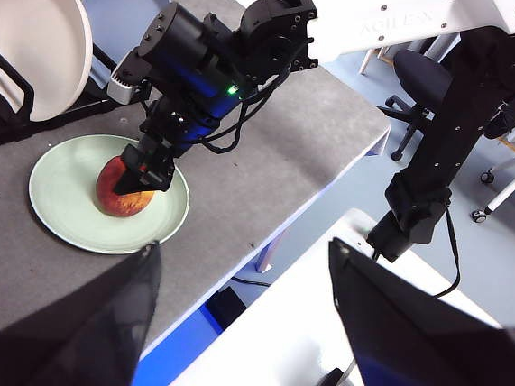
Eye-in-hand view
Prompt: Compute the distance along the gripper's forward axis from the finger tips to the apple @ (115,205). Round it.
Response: around 14 in

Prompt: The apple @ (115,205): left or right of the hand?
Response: left

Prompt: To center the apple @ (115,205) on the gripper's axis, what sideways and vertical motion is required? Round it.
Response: left 6 in, down 6 in

